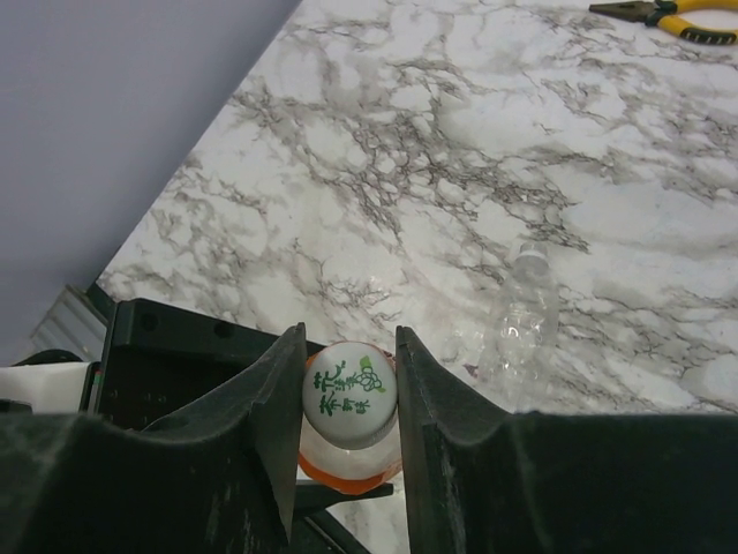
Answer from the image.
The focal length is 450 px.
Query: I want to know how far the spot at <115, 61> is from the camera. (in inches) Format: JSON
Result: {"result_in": 22.5}
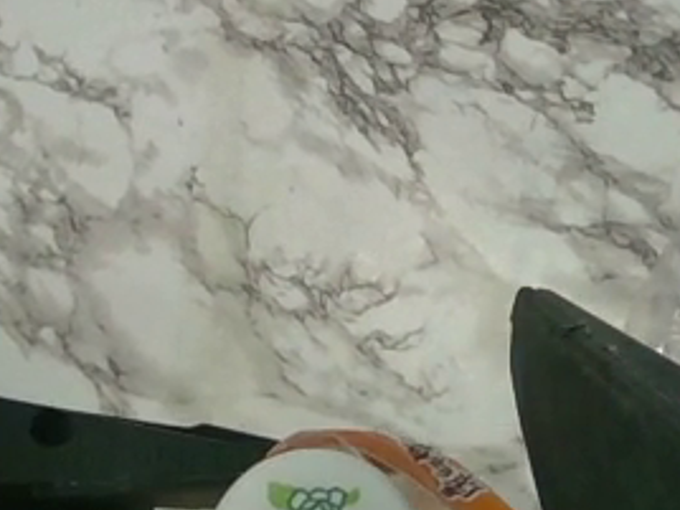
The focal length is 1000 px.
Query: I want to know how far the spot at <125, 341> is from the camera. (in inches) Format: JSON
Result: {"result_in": 22.3}
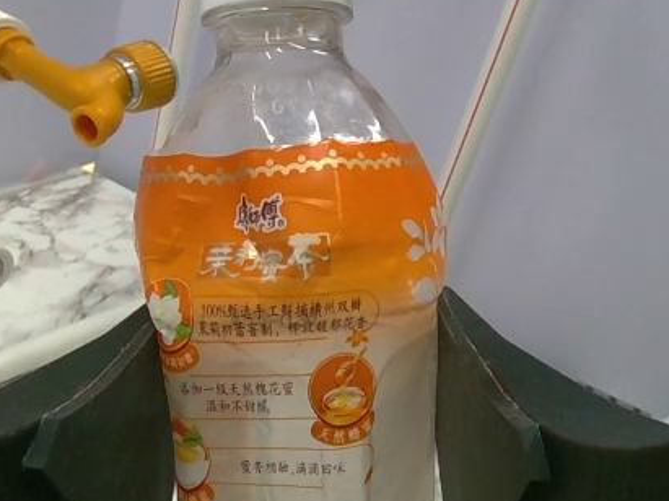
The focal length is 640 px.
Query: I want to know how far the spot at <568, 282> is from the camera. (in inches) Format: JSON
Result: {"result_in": 29.7}
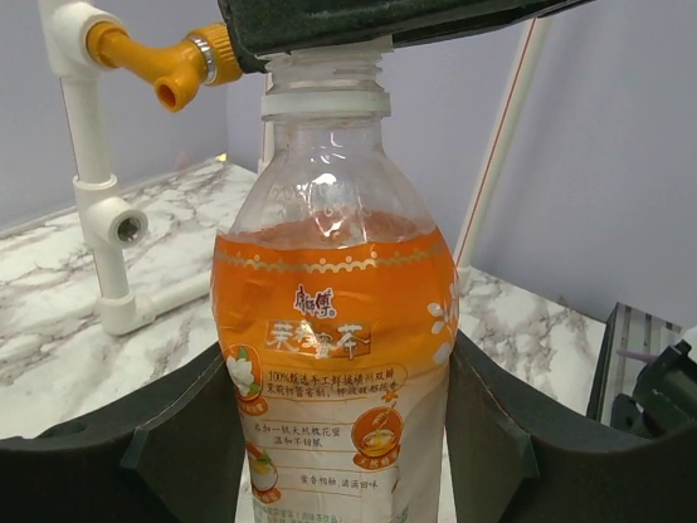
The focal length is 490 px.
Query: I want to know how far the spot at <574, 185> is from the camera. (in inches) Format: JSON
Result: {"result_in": 26.8}
